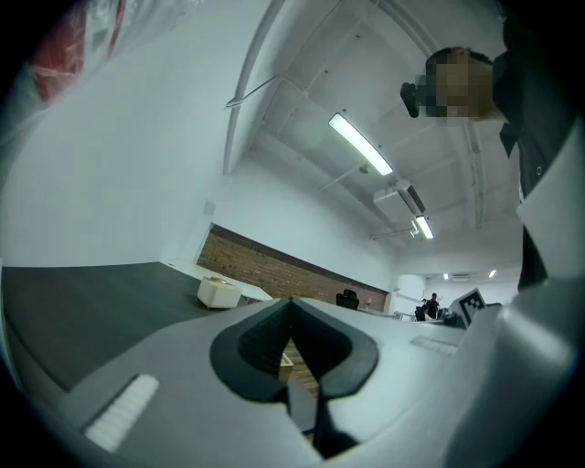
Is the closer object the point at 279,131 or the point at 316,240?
the point at 279,131

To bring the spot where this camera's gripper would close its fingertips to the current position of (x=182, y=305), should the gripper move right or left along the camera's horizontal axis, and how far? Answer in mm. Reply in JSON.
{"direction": "left", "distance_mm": 444}

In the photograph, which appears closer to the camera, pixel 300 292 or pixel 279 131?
pixel 279 131

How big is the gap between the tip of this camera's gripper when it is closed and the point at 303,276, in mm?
2455

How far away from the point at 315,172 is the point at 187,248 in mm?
2422

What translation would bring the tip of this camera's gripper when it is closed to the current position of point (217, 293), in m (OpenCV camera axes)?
(-0.337, 0.226, 0.440)

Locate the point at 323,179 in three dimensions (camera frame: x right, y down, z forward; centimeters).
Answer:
(65.0, -103.7, 258.5)

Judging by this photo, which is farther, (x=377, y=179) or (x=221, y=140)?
(x=377, y=179)

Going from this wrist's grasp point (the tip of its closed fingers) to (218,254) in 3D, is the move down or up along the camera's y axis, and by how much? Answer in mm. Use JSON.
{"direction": "down", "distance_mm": 273}

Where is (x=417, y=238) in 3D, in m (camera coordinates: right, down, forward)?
(3.678, 0.176, 3.166)

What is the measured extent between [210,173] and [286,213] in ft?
4.482

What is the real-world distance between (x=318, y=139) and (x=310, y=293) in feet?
8.875

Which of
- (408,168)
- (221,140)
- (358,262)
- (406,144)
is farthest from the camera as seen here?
(358,262)

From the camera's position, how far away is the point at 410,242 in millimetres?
3652

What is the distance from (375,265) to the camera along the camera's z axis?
129.88 inches

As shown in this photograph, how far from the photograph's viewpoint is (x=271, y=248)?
2157 mm

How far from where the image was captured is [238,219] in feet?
6.450

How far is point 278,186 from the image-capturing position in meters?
2.369

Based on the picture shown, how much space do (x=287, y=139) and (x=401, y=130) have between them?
1.821 meters

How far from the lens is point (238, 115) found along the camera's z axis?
93.3 cm

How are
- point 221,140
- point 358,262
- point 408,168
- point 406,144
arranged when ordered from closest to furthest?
point 221,140
point 406,144
point 408,168
point 358,262

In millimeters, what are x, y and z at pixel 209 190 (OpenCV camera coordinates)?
(-998, -517, 1540)

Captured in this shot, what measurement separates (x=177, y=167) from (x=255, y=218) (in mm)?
1465

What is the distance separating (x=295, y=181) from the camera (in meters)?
2.560

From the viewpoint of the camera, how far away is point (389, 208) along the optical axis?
7.198ft

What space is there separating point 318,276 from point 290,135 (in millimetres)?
2599

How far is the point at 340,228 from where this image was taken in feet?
9.472
